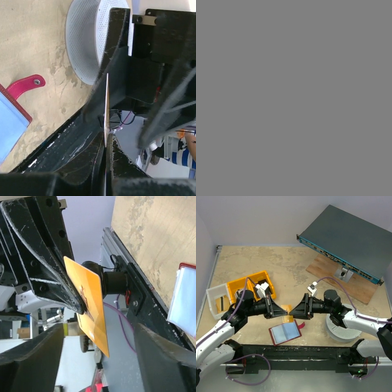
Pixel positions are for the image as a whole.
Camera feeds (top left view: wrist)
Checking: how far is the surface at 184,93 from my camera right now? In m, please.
About 0.178m from the camera.
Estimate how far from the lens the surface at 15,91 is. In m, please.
0.286m, roughly.
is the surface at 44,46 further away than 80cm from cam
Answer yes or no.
No.
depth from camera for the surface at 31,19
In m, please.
0.305m.
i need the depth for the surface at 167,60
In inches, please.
I'd estimate 7.5in.
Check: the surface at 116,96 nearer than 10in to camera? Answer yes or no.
Yes.
